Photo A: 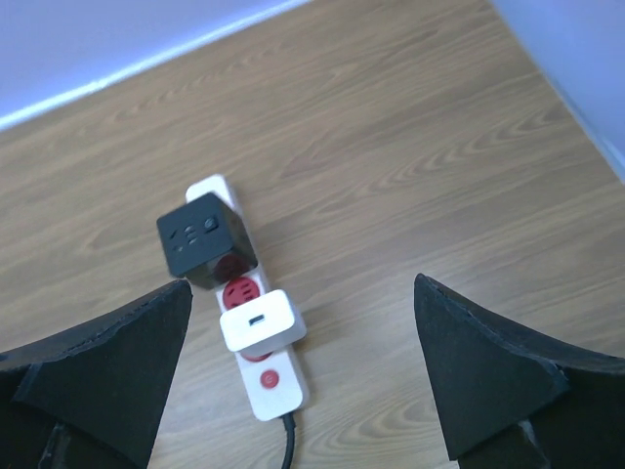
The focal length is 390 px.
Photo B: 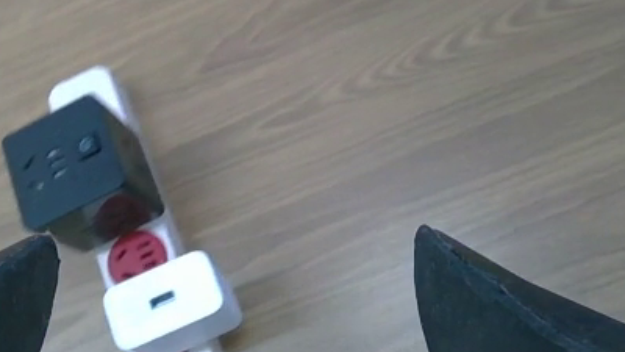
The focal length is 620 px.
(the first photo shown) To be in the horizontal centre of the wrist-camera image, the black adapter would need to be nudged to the right.
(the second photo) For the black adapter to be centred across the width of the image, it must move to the right.
